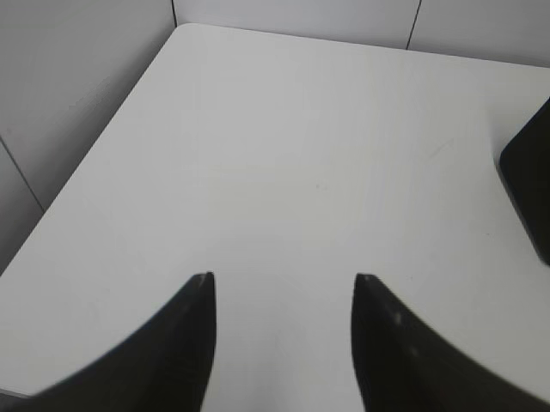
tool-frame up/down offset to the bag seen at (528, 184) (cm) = down by 7
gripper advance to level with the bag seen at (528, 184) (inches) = 12
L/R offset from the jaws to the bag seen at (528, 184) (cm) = right by 25
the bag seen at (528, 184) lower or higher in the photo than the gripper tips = higher
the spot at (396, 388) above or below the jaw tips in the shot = below
